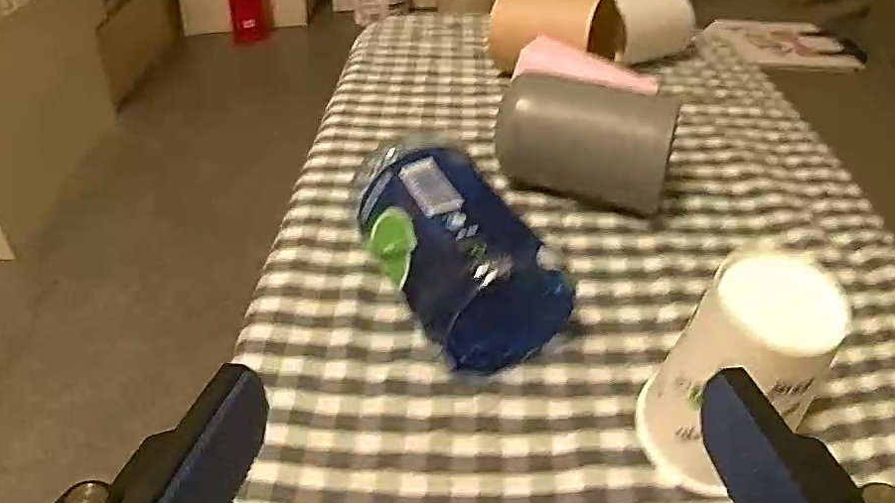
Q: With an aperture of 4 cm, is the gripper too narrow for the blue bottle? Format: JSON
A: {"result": true}
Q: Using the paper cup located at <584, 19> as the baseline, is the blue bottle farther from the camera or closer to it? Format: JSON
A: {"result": "closer"}
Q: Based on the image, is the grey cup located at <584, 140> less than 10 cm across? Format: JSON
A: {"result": true}
